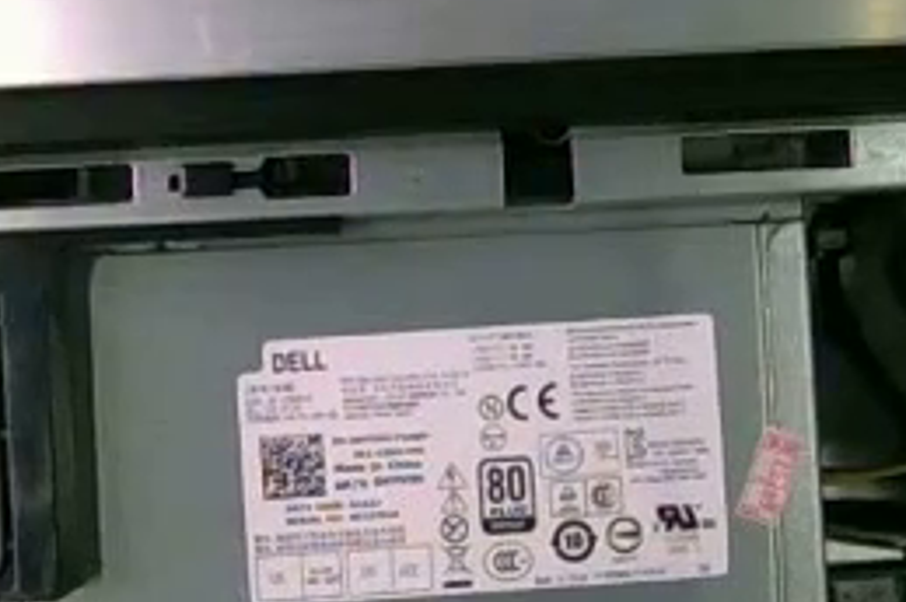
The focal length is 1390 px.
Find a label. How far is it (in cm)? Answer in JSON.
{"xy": [470, 456], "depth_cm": 22.3}
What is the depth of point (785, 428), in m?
0.224
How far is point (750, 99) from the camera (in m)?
0.214
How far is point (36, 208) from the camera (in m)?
0.214
